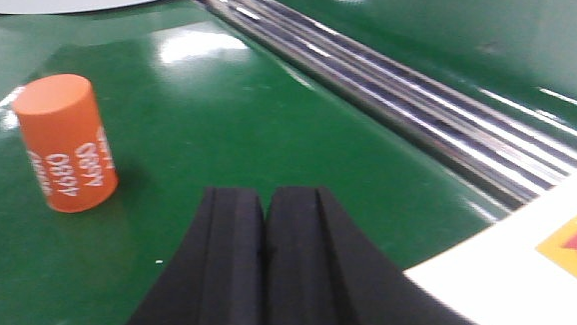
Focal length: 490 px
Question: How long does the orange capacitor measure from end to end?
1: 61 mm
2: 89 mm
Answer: 2

